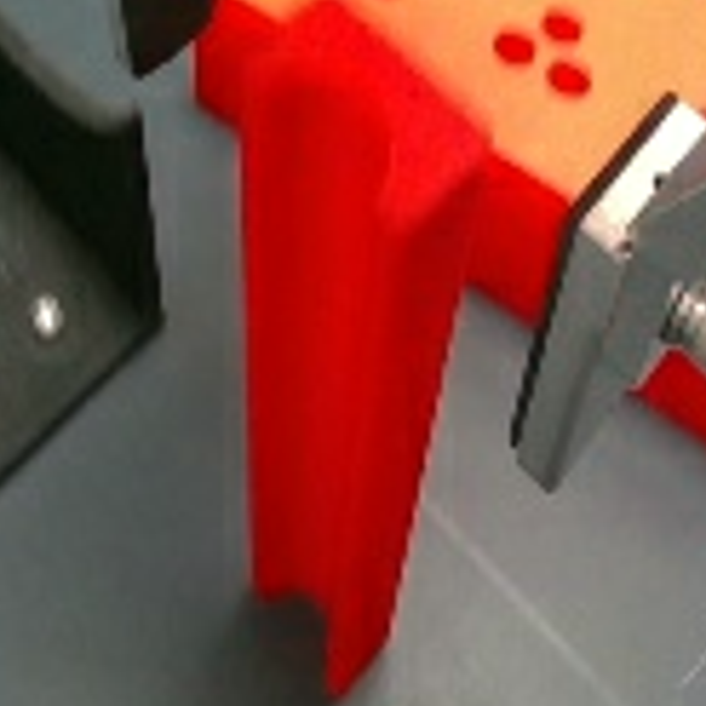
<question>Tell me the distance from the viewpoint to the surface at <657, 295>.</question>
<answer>~11.6 cm</answer>
